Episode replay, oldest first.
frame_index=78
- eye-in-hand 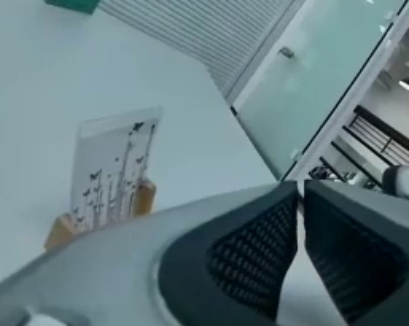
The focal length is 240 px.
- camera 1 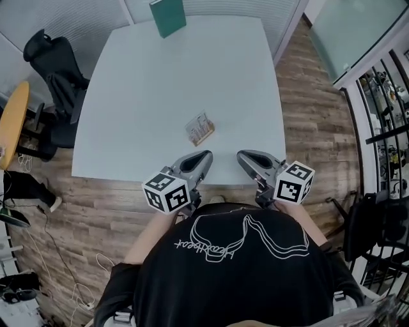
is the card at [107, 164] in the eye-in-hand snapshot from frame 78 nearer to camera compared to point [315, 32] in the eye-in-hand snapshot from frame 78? Yes.
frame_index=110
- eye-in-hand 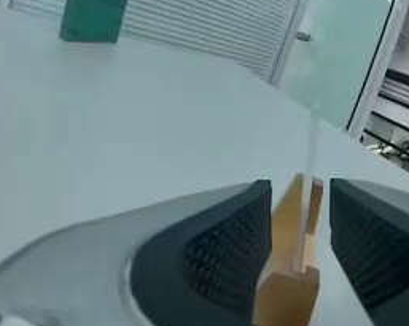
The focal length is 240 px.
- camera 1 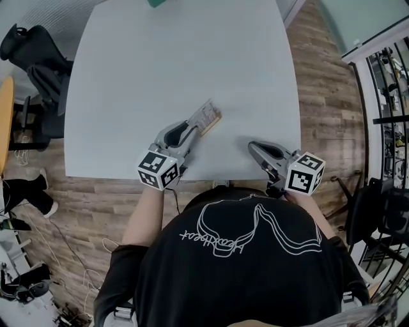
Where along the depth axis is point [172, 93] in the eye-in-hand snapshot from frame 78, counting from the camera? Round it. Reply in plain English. The distance from the camera to point [172, 93] in the eye-in-hand snapshot from frame 78 is 0.6 m.
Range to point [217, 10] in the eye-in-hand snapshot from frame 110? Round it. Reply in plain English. Seen from the camera, point [217, 10] in the eye-in-hand snapshot from frame 110 lies at a depth of 0.8 m.
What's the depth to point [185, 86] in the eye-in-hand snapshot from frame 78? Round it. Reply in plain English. The camera sees point [185, 86] in the eye-in-hand snapshot from frame 78 at a depth of 0.7 m.
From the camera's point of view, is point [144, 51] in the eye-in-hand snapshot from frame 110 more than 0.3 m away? Yes.
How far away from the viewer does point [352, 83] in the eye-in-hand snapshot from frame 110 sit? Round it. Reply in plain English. Point [352, 83] in the eye-in-hand snapshot from frame 110 has a depth from the camera of 1.6 m.
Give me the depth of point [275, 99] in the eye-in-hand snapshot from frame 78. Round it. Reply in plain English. As far as I can tell, point [275, 99] in the eye-in-hand snapshot from frame 78 is 2.1 m from the camera.
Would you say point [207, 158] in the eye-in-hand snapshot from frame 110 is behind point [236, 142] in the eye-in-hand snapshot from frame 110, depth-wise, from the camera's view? No.
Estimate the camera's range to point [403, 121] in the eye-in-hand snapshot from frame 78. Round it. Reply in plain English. Point [403, 121] in the eye-in-hand snapshot from frame 78 has a depth from the camera of 4.4 m.
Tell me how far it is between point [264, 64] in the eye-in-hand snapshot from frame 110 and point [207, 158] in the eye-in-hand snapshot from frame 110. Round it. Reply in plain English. The real-world distance between point [264, 64] in the eye-in-hand snapshot from frame 110 and point [207, 158] in the eye-in-hand snapshot from frame 110 is approximately 0.9 m.
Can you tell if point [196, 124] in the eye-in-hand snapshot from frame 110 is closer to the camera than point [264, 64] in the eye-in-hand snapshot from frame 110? Yes.
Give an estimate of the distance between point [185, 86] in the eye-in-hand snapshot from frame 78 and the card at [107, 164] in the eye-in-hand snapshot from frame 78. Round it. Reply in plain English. Straight-line distance, point [185, 86] in the eye-in-hand snapshot from frame 78 to the card at [107, 164] in the eye-in-hand snapshot from frame 78: 0.5 m.
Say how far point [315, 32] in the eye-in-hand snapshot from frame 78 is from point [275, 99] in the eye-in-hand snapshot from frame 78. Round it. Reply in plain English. Point [315, 32] in the eye-in-hand snapshot from frame 78 and point [275, 99] in the eye-in-hand snapshot from frame 78 sit about 0.7 m from each other.
